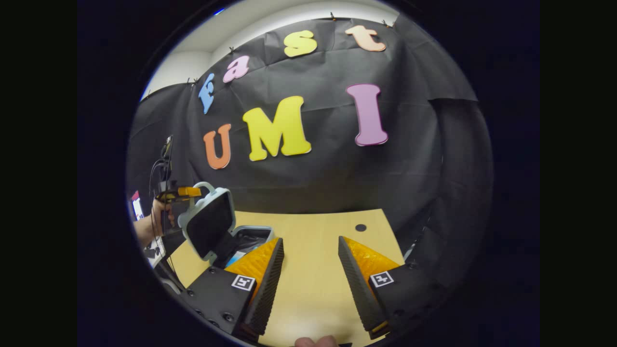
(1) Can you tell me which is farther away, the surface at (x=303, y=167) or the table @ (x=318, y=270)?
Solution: The surface at (x=303, y=167), by depth.
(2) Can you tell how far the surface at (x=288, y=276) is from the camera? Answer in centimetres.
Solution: Roughly 48.9 centimetres.
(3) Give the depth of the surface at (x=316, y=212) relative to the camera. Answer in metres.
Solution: Approximately 0.884 metres.
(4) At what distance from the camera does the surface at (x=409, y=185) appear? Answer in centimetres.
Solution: Roughly 70.2 centimetres from the viewpoint.
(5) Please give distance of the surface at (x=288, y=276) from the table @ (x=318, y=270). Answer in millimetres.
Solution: 114 millimetres or so.
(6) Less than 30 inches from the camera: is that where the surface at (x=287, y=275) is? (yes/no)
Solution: yes
